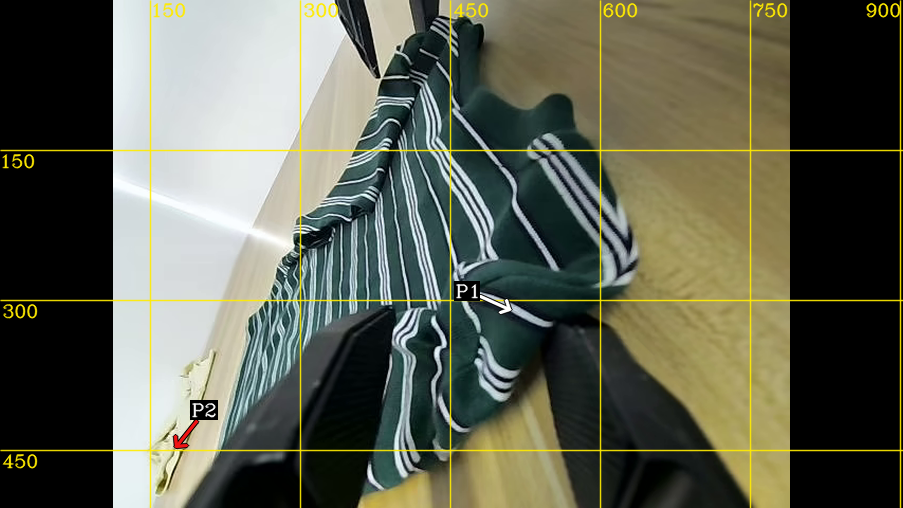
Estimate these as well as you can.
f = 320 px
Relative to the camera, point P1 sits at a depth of eighty-five millimetres.
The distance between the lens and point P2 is five hundred three millimetres.
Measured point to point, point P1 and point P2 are six hundred seventy-three millimetres apart.
